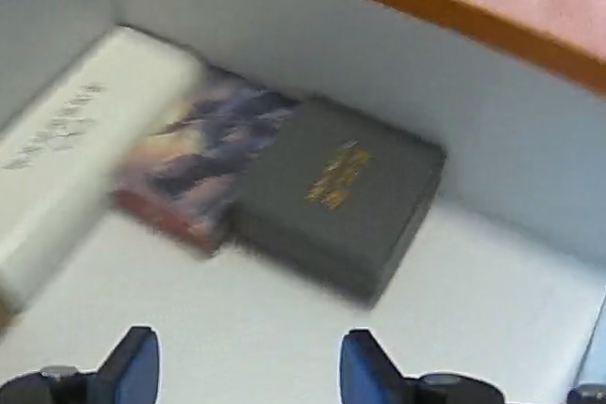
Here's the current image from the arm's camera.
1. please estimate depth for the dark grey box
Answer in centimetres. Tell me briefly.
Maybe 30.5 cm.
2. How wide does the dark grey box measure? Answer in centimetres. Tell me briefly.
About 7.8 cm, judging by the image.
